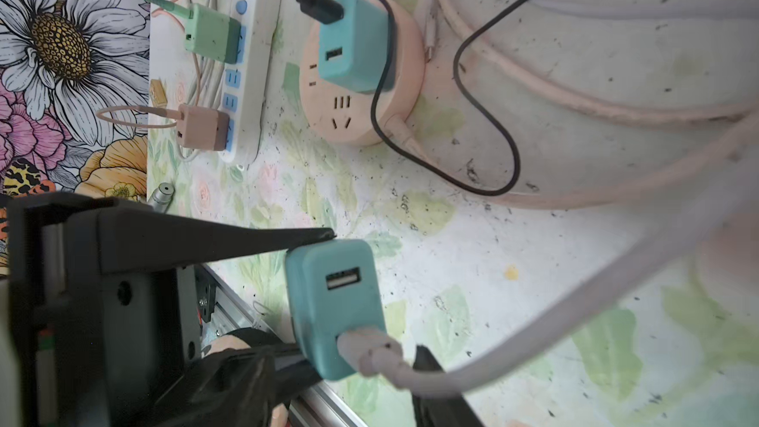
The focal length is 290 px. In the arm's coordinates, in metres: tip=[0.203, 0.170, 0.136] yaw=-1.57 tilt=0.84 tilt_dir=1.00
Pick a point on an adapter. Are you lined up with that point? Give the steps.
Adapter: at (334, 304)
Going straight down, the gripper lands at: (339, 363)
Offset right in the picture ≈ -0.002 m
Offset up in the picture ≈ 0.018 m
Picture right, in the arm's axes = (cos(yaw), sin(yaw)) = (cos(-1.57), sin(-1.57)) = (0.001, -1.000)
Picture up, in the arm's axes = (-sin(yaw), cos(yaw)) = (1.000, 0.001)
Move = offset right × picture right + offset up × picture up = -0.002 × (0.001, -1.000) + 0.018 × (1.000, 0.001) = (0.018, 0.002) m
Goal = tip + move = (0.203, 0.170) + (0.018, 0.002) = (0.221, 0.172) m
Length of the move = √(0.018² + 0.002²) = 0.018 m
Lined up (within 0.02 m)? 0.018 < 0.02, so yes
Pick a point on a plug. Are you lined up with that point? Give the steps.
Plug: at (367, 351)
Going straight down, the gripper lands at: (339, 363)
Offset right in the picture ≈ 0.015 m
Offset up in the picture ≈ 0.012 m
Picture right, in the arm's axes = (cos(yaw), sin(yaw)) = (cos(-1.57), sin(-1.57)) = (0.001, -1.000)
Picture up, in the arm's axes = (-sin(yaw), cos(yaw)) = (1.000, 0.001)
Move = offset right × picture right + offset up × picture up = 0.015 × (0.001, -1.000) + 0.012 × (1.000, 0.001) = (0.012, -0.015) m
Goal = tip + move = (0.203, 0.170) + (0.012, -0.015) = (0.215, 0.155) m
Length of the move = √(0.012² + (-0.015)²) = 0.019 m
Lined up (within 0.02 m)? 0.019 < 0.02, so yes
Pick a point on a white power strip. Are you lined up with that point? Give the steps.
White power strip: at (251, 72)
Going straight down, the gripper lands at: (339, 363)
Offset right in the picture ≈ -0.219 m
Offset up in the picture ≈ 0.163 m
Picture right, in the arm's axes = (cos(yaw), sin(yaw)) = (cos(-1.57), sin(-1.57)) = (0.001, -1.000)
Picture up, in the arm's axes = (-sin(yaw), cos(yaw)) = (1.000, 0.001)
Move = offset right × picture right + offset up × picture up = -0.219 × (0.001, -1.000) + 0.163 × (1.000, 0.001) = (0.163, 0.219) m
Goal = tip + move = (0.203, 0.170) + (0.163, 0.219) = (0.366, 0.389) m
Length of the move = √(0.163² + 0.219²) = 0.273 m
Lined up (within 0.02 m)? 0.273 ≥ 0.02, so no
